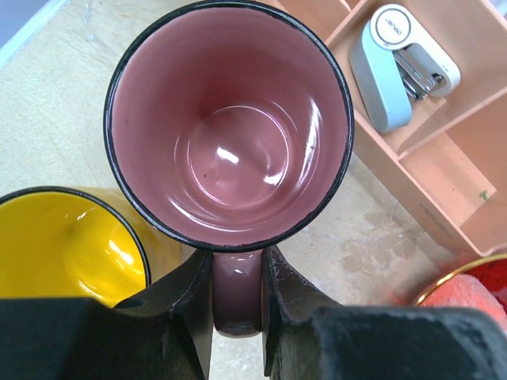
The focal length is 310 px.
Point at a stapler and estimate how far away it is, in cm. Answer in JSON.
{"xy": [400, 65], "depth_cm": 17.9}
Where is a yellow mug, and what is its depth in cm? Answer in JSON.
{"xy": [76, 241], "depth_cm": 20.7}
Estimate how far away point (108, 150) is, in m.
0.109
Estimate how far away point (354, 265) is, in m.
0.228
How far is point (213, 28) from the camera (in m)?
0.110
